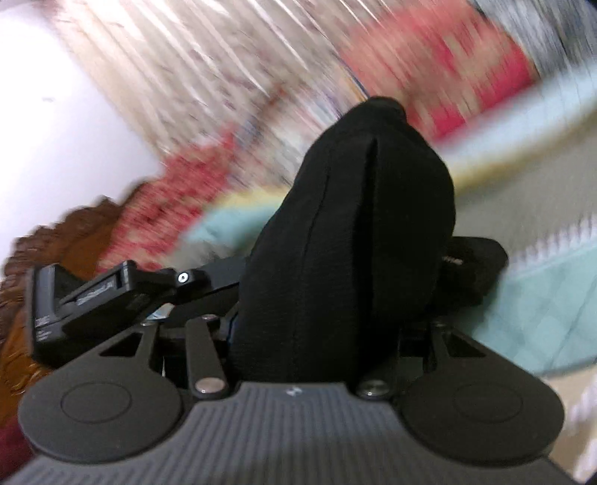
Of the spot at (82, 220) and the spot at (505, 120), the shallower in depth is the spot at (505, 120).
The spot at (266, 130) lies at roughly 75 centimetres from the camera.
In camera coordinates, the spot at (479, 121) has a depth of 27 centimetres.
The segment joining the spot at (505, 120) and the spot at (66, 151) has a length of 179 centimetres.
